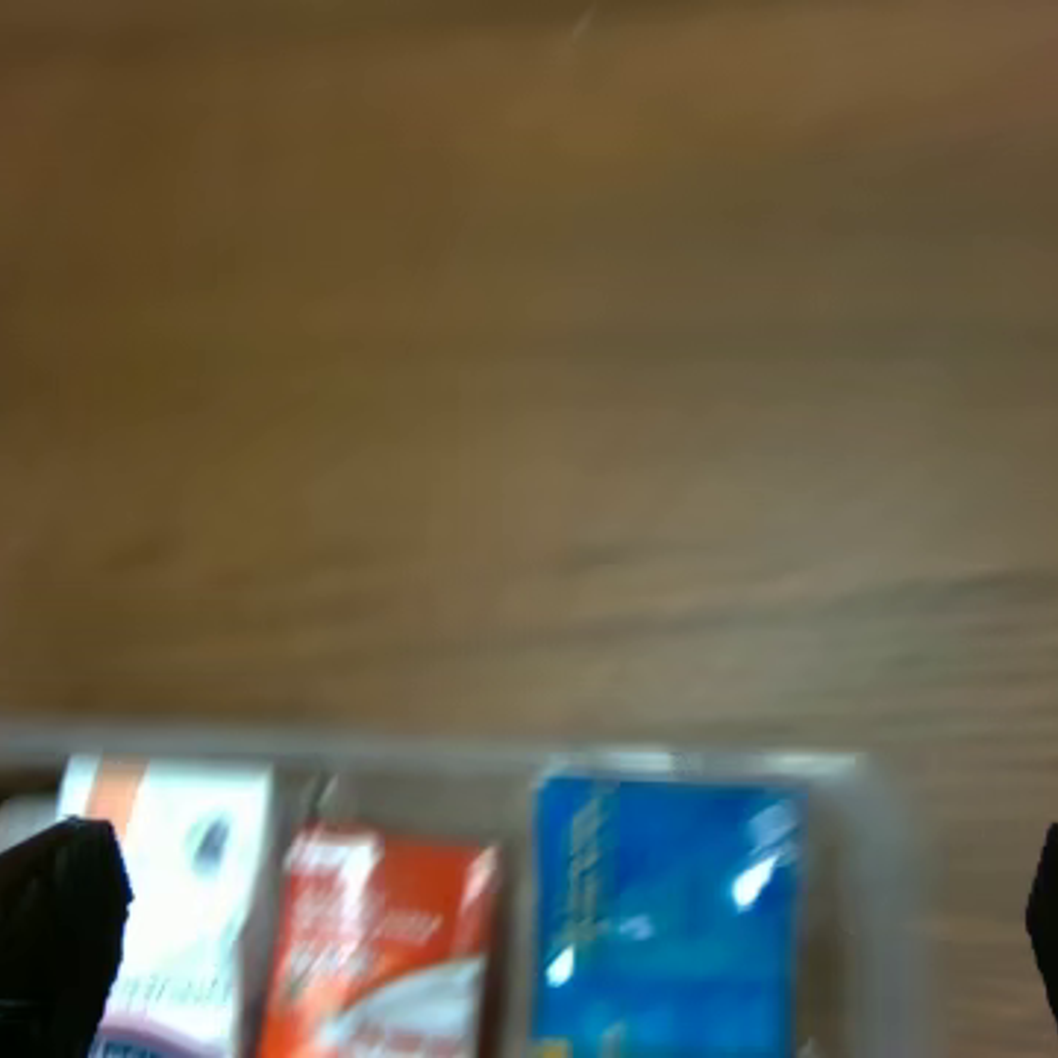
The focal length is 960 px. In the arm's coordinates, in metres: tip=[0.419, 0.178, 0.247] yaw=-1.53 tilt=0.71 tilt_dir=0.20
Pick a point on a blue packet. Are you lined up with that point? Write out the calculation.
Blue packet: pixel (668, 853)
Spot straight below the gripper: (663, 818)
Offset right in the picture: about 0.002 m
Offset up in the picture: about -0.010 m
Picture right, in the arm's axes = (cos(yaw), sin(yaw)) = (cos(-1.53), sin(-1.53)) = (0.041, -0.999)
Picture up, in the arm's axes = (-sin(yaw), cos(yaw)) = (0.999, 0.041)
Move = offset right * picture right + offset up * picture up = 0.002 * (0.041, -0.999) + (-0.010) * (0.999, 0.041) = (-0.010, -0.002) m
Target = tip + move = (0.419, 0.178) + (-0.010, -0.002) = (0.409, 0.176) m
Distance to move = sqrt((-0.010)^2 + (-0.002)^2) = 0.010 m
Lined up (within 0.02 m)? 0.010 < 0.02, so yes
